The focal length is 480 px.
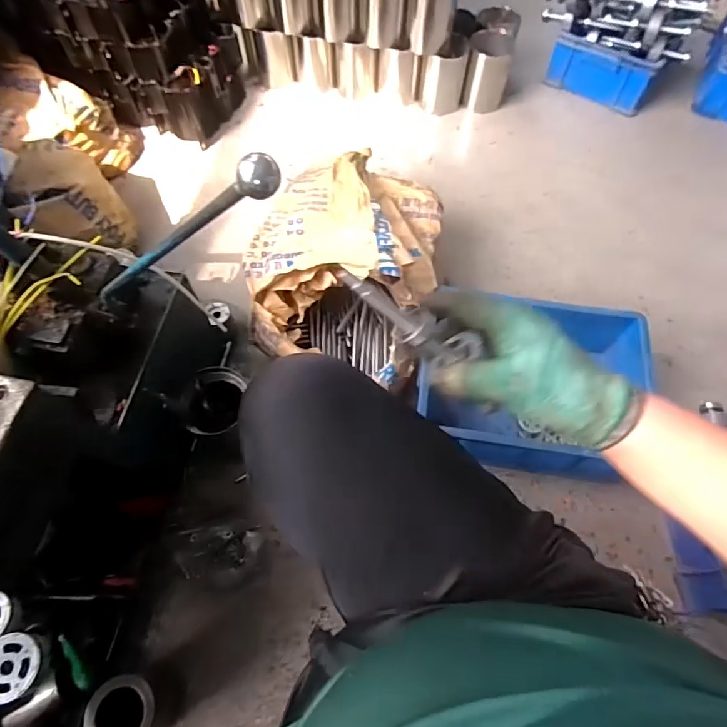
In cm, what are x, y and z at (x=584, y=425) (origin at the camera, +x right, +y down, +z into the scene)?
(15.5, 4.3, 33.5)

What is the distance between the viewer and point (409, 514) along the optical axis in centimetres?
42.9

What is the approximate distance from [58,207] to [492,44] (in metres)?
1.12

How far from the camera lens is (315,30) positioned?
124.7 cm

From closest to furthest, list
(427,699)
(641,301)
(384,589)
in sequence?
(427,699) < (384,589) < (641,301)

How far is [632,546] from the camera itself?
2.757ft

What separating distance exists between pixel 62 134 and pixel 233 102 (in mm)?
451

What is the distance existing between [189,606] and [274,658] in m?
0.17

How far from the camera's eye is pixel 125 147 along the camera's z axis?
1.21 m

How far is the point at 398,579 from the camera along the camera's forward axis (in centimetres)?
41.3

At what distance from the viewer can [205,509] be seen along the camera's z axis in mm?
904

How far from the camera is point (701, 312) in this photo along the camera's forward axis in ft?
3.43

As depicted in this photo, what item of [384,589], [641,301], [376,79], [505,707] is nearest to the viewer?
[505,707]

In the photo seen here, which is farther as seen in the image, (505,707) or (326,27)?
(326,27)

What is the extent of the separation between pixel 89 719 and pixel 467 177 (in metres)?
1.28

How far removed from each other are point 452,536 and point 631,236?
100.2 centimetres

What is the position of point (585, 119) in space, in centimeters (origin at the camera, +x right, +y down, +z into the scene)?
(60.9, -66.9, 131.2)

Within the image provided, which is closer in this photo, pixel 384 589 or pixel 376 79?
pixel 384 589

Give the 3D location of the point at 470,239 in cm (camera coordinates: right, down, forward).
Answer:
(25.8, -29.8, 115.0)

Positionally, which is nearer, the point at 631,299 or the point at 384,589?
the point at 384,589

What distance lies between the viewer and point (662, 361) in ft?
3.30

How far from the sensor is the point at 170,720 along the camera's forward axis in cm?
73.6

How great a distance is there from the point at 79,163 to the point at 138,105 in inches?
12.88
